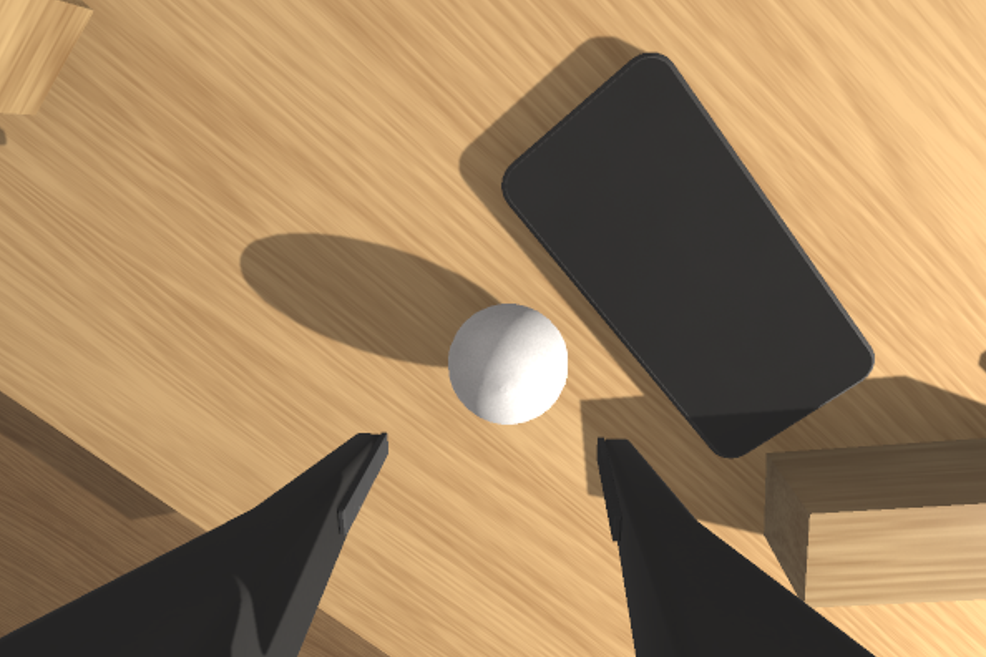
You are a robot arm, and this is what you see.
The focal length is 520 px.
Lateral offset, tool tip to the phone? 6.4 cm right
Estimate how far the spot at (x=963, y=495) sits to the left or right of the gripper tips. 15.9 cm right
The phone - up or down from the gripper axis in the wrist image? up
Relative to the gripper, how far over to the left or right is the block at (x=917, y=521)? 14.2 cm right
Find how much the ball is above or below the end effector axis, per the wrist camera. 0.2 cm up
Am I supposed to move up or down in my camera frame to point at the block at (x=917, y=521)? down
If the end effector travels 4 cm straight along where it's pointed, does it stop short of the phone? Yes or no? yes
